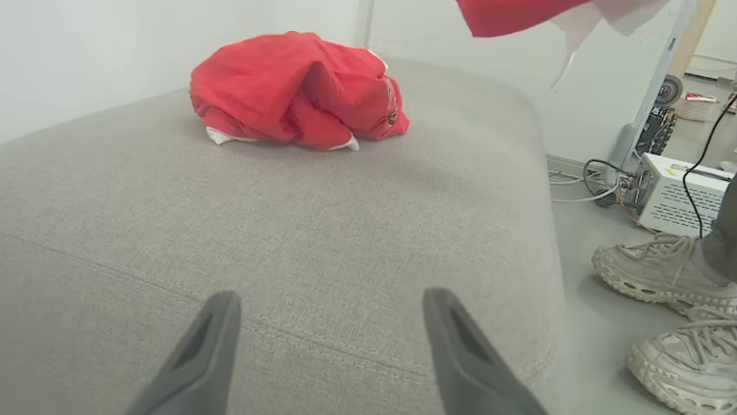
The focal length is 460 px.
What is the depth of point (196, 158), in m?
0.397
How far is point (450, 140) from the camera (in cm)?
51.3
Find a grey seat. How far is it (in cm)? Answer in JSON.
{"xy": [78, 233], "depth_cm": 32.1}
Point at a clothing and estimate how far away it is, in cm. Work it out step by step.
Position in the image: (290, 87)
Edge pixels: (297, 143), (303, 34)
Apparent span = √((303 − 297)² + (143 − 34)²) = 109 px
Physical span ≈ 9.2 cm
Distance = focal length × physical span / apparent span = 460 × 9.2 / 109 = 38.8 cm
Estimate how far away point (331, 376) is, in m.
0.268
